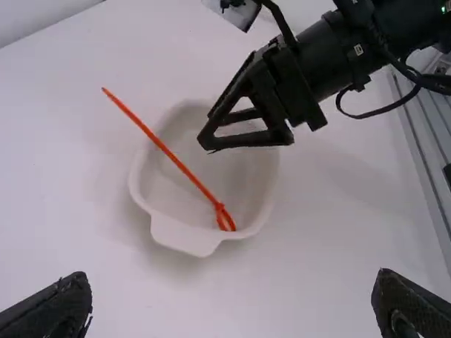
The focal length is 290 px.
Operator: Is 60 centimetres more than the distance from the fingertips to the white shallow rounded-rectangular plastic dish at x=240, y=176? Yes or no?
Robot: yes
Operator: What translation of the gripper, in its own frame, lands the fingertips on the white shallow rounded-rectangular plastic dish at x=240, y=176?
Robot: 1.1 centimetres to the right; 8.3 centimetres down; 26.2 centimetres forward
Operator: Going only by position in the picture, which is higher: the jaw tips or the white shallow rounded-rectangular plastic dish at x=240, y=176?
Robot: the white shallow rounded-rectangular plastic dish at x=240, y=176
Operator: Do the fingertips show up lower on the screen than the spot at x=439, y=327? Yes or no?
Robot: no
